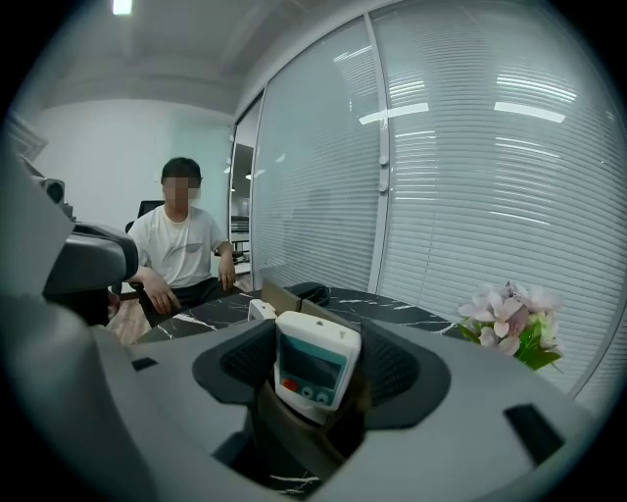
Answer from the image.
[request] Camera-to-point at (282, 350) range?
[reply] 3.4 in
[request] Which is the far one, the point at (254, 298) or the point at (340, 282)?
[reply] the point at (340, 282)
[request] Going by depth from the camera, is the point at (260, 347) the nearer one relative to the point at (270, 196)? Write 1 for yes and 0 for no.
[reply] 1
